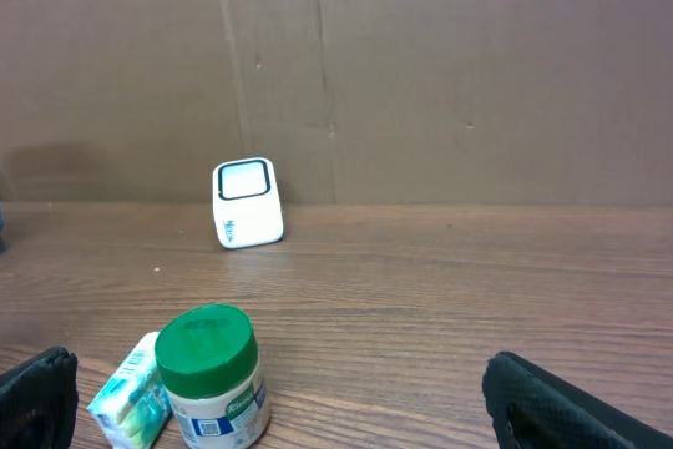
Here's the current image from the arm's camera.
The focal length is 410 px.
Distance from the fingertips to the small code at x=185, y=423: 21 centimeters.
In this image, the depth of the container at x=206, y=344 is roughly 26 centimeters.
Laterally, the container at x=206, y=344 lies away from the gripper tips by 6 centimeters to the left.
